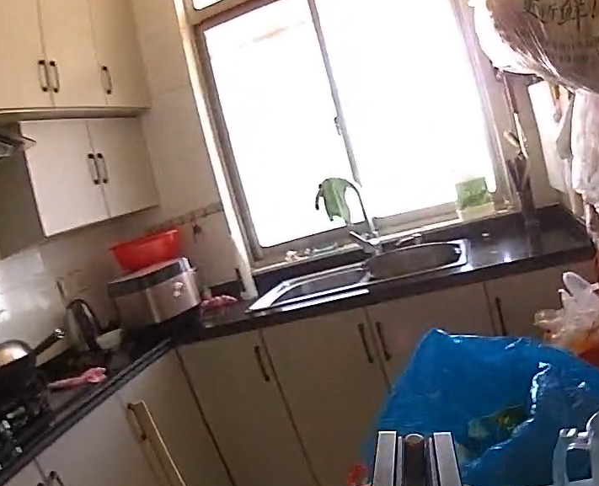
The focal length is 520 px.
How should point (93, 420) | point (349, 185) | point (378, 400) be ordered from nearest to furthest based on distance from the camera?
point (93, 420)
point (378, 400)
point (349, 185)

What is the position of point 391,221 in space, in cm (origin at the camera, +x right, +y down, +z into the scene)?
(37.8, -8.9, 212.6)

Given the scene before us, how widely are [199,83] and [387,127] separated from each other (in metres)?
0.872

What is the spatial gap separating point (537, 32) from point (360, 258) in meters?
1.617

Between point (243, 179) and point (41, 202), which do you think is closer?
point (41, 202)

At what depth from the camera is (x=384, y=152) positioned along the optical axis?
210.0 centimetres

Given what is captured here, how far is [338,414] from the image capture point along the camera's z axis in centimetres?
166.0

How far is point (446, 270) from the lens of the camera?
151.8 centimetres

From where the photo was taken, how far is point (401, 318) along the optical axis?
1.528 m

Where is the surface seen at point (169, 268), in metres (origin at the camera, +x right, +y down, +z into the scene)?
(-0.468, 0.081, 1.820)

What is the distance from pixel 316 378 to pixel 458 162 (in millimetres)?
1027

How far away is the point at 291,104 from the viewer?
2207mm

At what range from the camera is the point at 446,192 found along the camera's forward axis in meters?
2.042

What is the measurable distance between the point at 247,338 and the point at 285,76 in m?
1.151

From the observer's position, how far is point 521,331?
140.6cm

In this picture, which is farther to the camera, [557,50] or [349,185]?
[349,185]

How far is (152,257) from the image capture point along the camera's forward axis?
6.973 feet

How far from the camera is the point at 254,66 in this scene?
2232 mm

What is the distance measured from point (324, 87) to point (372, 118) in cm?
25.2

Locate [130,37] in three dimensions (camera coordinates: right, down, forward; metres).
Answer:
(-0.824, -0.967, 2.212)

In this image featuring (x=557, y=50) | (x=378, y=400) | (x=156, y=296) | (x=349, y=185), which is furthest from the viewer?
(x=349, y=185)

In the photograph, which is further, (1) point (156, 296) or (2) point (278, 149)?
(2) point (278, 149)

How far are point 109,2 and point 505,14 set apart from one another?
6.975ft
